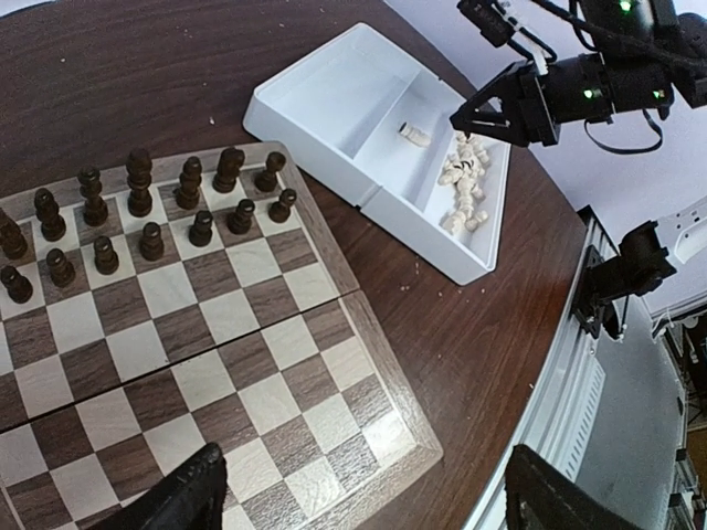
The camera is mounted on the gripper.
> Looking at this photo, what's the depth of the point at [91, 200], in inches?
roughly 6.9 in
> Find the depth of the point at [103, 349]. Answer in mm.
roughly 170 mm
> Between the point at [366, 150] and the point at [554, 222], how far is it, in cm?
roughly 35.7 cm
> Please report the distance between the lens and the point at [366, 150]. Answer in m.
roughly 0.376 m
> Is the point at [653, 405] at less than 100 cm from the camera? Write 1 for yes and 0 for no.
1
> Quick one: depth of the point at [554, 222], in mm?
roughly 551 mm
